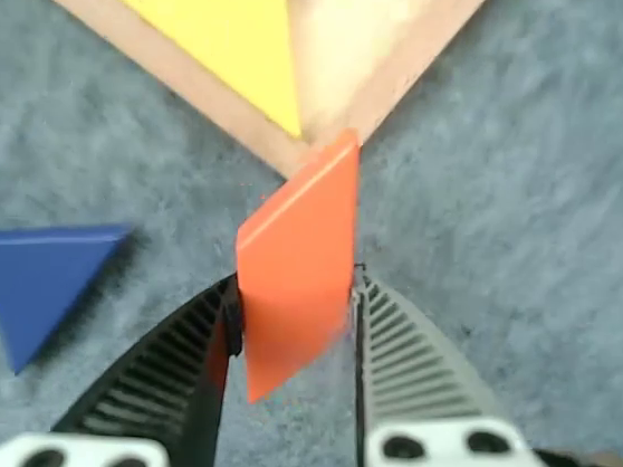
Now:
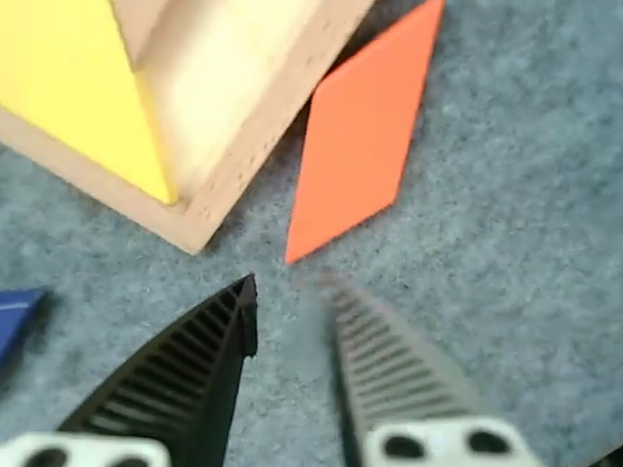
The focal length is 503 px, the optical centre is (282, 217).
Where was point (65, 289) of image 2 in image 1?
[155, 226]
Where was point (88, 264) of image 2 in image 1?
[185, 199]
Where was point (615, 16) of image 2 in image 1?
out of view
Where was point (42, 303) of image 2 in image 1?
[129, 240]
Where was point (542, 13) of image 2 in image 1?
out of view
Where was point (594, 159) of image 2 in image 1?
out of view
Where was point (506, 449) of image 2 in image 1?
on the gripper
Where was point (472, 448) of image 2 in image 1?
on the gripper
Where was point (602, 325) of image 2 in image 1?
out of view
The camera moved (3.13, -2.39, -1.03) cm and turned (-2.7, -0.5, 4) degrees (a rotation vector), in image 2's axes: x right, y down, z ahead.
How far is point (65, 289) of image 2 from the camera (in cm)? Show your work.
In image 1: (155, 226)
Lens distortion: small
Corrected for the turn = (155, 226) rotated by (2.7, 0.5, -4) degrees = (160, 211)
Shift in x = 160 - 65 = 95 px
Pixels from centre = 160 - 282 = -122 px
Depth = (focal length * move right - pixels from centre * move ahead) / shift = (503 * 3.13 - (-122) * (-1.03)) / 95 = (1574.39 - 125.66) / 95 = 1448.73 / 95 = 15.2 cm
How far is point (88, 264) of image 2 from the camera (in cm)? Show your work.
In image 1: (185, 199)
Lens distortion: small
Corrected for the turn = (185, 199) rotated by (2.7, 0.5, -4) degrees = (187, 182)
Shift in x = 187 - 88 = 99 px
Pixels from centre = 187 - 282 = -95 px
Depth = (focal length * move right - pixels from centre * move ahead) / shift = (503 * 3.13 - (-95) * (-1.03)) / 99 = (1574.39 - 97.85) / 99 = 1476.54 / 99 = 14.9 cm
